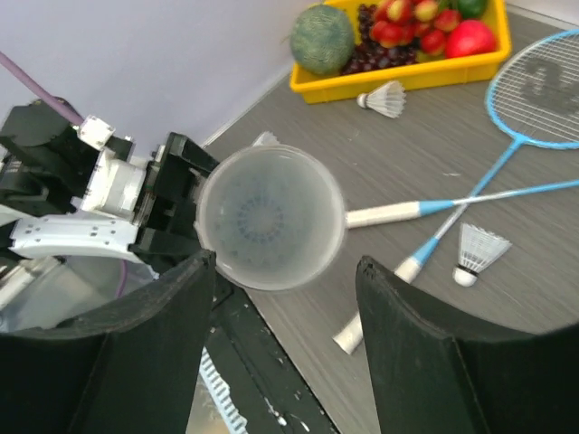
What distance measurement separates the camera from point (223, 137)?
0.774 meters

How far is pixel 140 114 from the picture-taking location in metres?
0.738

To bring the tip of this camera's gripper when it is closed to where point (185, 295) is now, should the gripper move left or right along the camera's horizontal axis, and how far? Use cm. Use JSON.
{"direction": "left", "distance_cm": 2.8}

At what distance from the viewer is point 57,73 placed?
61.0 centimetres

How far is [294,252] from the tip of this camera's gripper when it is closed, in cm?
1.7

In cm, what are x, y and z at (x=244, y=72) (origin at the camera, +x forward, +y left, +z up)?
(81.2, 10.6, 33.1)

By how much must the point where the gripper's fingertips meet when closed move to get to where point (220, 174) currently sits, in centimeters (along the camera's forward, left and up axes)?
(0.3, 2.8, 3.6)

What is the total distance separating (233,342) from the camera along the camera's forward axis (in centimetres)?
55.5

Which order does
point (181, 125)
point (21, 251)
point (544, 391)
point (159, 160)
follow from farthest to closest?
1. point (181, 125)
2. point (21, 251)
3. point (159, 160)
4. point (544, 391)

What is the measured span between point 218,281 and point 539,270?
47.4 cm

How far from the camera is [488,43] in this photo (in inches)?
22.18

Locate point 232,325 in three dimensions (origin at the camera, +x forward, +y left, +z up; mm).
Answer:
(570, 95, -175)

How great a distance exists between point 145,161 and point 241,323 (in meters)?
0.343

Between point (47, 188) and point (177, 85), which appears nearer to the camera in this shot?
point (47, 188)

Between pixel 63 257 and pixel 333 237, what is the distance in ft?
2.675

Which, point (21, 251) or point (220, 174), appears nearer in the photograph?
point (220, 174)

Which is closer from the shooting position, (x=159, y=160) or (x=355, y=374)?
(x=159, y=160)

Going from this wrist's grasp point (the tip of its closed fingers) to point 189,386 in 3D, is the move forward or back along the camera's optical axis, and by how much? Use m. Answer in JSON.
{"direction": "back", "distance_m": 0.041}

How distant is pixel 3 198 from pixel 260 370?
38.9 cm

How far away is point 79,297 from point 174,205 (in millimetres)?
504

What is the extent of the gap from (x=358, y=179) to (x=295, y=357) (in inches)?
12.03

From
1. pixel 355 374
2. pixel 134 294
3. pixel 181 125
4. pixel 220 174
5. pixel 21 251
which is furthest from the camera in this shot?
pixel 181 125

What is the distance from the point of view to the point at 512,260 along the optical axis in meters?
0.471

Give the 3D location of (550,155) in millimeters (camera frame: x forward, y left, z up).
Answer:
(512, -379, 89)

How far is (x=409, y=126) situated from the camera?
61.9cm

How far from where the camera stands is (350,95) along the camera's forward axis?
0.680 meters

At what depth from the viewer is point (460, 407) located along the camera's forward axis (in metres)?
0.061
